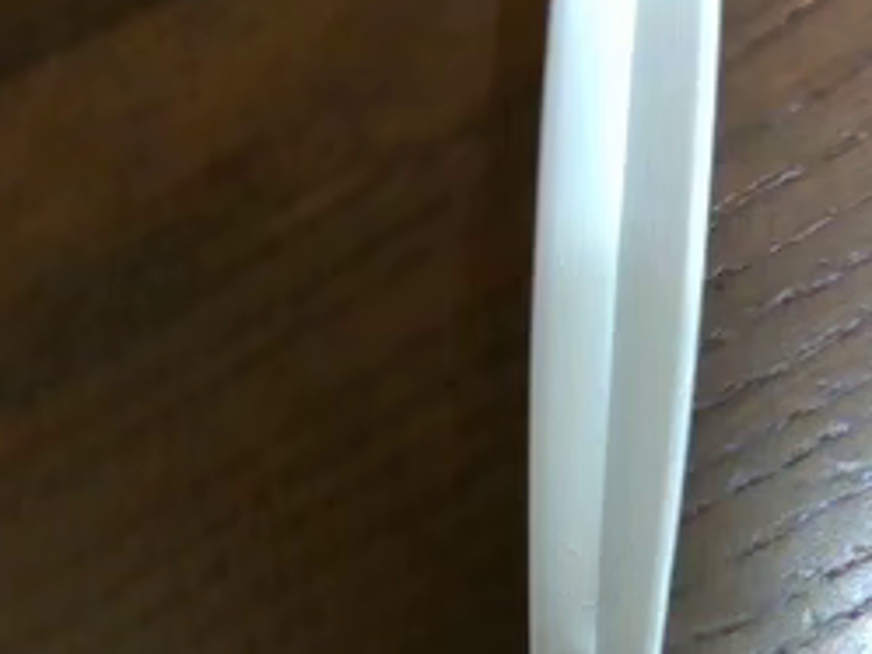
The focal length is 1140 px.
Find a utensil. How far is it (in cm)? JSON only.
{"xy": [614, 190], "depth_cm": 8.1}
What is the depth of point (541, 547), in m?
0.088
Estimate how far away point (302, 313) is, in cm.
8.3
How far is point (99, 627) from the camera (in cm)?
8.9
